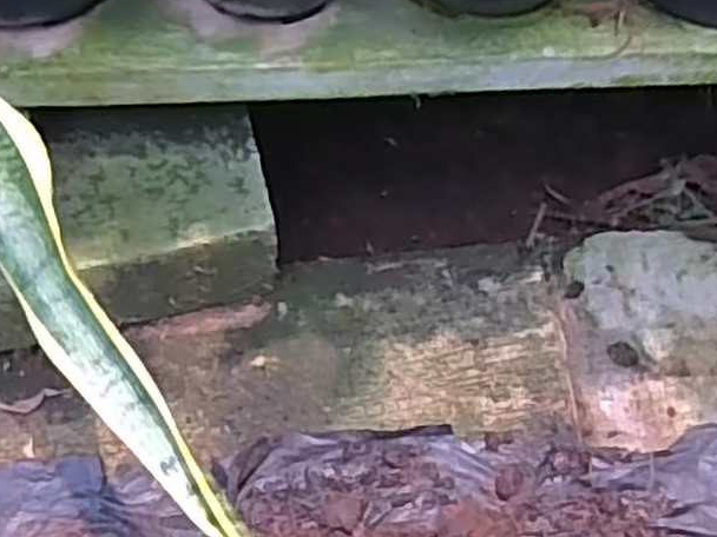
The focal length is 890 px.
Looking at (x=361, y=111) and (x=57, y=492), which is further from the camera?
(x=361, y=111)

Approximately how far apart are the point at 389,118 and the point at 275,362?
353 millimetres

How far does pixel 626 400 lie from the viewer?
2.259 feet

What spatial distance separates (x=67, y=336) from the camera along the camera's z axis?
1.447 feet

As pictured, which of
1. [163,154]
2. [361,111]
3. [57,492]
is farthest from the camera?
[361,111]

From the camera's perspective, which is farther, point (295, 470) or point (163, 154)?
point (163, 154)

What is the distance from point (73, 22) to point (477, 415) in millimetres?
440

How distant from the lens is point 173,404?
2.257 feet

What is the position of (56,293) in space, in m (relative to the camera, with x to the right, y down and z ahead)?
(-0.154, 0.014, 0.450)

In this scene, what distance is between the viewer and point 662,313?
2.430 ft

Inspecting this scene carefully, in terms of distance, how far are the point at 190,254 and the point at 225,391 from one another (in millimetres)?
110

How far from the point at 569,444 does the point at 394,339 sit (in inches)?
6.25

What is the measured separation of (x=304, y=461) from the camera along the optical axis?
65.1 centimetres

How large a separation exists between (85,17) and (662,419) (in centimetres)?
54.8

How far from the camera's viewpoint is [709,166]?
972mm

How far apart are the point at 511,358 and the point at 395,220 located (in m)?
0.299

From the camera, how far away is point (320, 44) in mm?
696

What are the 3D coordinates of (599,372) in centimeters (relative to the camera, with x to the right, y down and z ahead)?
(18.9, 8.4, 70.5)

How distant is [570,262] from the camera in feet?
2.546

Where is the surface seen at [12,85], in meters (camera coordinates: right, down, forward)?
(-0.262, -0.136, 0.685)

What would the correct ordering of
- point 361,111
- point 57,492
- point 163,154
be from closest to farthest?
point 57,492
point 163,154
point 361,111

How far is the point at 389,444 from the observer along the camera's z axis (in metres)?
0.654
